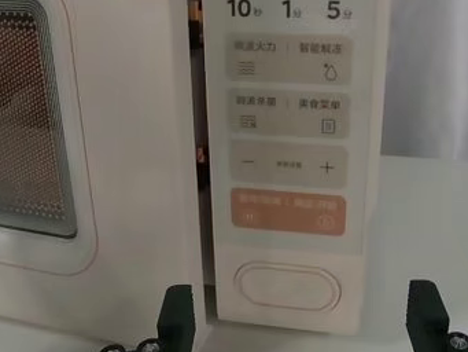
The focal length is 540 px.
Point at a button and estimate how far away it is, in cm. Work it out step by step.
Location: (268, 283)
Edges: (234, 280), (339, 292)
Span in the image = √((339 - 234)² + (292 - 280)²) = 106 px
True span ≈ 5.7 cm
Depth = focal length × true span / span in the image = 540 × 5.7 / 106 = 29.0 cm
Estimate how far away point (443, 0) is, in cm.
57.5
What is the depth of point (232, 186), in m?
0.275
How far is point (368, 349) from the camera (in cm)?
30.6
